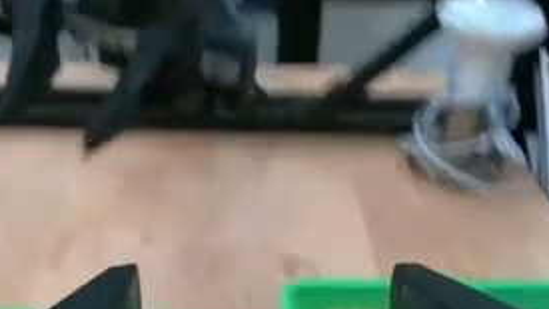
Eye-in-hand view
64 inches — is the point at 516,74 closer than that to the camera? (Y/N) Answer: Y
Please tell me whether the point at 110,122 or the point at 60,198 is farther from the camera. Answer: The point at 60,198 lies farther out.
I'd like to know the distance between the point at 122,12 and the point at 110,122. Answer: About 2.7 inches apart.
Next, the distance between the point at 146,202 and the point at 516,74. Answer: roughly 15.6 inches
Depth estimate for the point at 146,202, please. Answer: The depth is 23.8 inches.
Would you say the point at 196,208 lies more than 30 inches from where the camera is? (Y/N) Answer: N
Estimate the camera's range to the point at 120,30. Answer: Its depth is about 14.5 inches.
